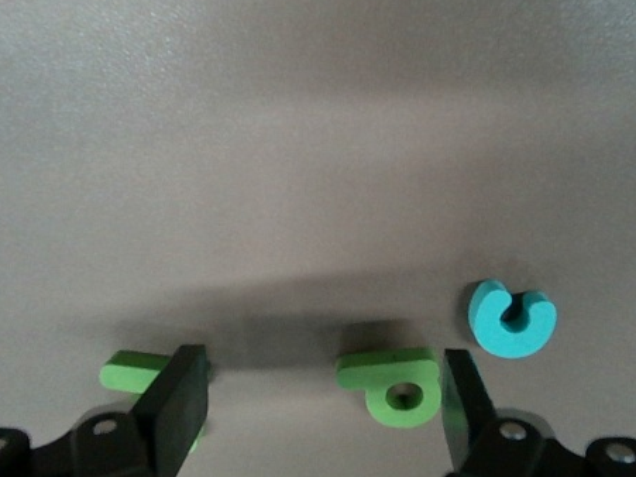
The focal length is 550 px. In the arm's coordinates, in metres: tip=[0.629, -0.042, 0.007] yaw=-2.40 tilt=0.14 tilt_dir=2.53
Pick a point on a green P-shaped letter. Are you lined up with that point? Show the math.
Green P-shaped letter: pixel (395, 384)
Going straight down, the gripper lands at: (325, 365)
Gap right in the image ≈ 0.023 m
Gap up in the image ≈ -0.007 m
Image right, in the arm's axes = (cos(yaw), sin(yaw)) = (cos(-2.40), sin(-2.40)) = (-0.737, -0.675)
Image up, in the arm's axes = (-sin(yaw), cos(yaw)) = (0.675, -0.737)
Move = gap right · image right + gap up · image up = 0.023 · (-0.737, -0.675) + (-0.007) · (0.675, -0.737) = (-0.022, -0.010) m
Goal = tip + move = (0.629, -0.042) + (-0.022, -0.010) = (0.607, -0.052) m
Length of the move = √((-0.022)² + (-0.010)²) = 0.024 m
Lined up (within 0.02 m)? 0.024 ≥ 0.02, so no
